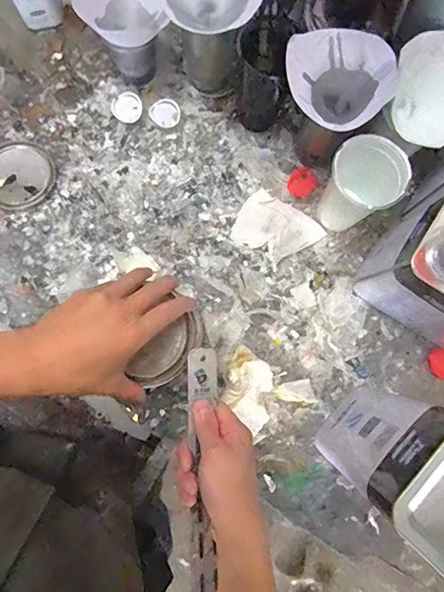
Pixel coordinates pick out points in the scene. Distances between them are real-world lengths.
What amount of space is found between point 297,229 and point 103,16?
37.7 cm

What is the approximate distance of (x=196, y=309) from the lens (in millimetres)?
579

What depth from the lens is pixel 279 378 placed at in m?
0.572

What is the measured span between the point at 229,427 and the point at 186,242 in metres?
0.262

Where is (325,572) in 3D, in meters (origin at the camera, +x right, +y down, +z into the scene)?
(0.238, 0.633, 1.022)

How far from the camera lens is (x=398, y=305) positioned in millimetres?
575

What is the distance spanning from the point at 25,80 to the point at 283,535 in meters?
1.056

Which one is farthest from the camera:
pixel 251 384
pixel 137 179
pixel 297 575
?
pixel 297 575

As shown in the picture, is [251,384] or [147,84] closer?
[251,384]

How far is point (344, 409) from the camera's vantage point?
1.867 feet

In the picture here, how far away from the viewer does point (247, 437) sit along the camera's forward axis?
429 mm

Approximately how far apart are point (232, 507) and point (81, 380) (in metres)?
0.174

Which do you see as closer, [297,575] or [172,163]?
[172,163]

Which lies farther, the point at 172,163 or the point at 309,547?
the point at 309,547

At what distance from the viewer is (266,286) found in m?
0.586

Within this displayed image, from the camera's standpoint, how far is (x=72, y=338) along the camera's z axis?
0.361 m

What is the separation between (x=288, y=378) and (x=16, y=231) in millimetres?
417

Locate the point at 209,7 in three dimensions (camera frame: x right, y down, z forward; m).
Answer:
(-0.015, -0.356, 0.520)

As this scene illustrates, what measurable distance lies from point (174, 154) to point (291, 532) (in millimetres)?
884

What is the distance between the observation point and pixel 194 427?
1.379ft

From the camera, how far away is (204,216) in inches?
23.51

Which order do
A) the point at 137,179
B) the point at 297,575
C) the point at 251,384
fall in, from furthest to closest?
the point at 297,575 > the point at 137,179 > the point at 251,384

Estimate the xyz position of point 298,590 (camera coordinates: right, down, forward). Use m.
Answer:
(0.173, 0.658, 1.000)
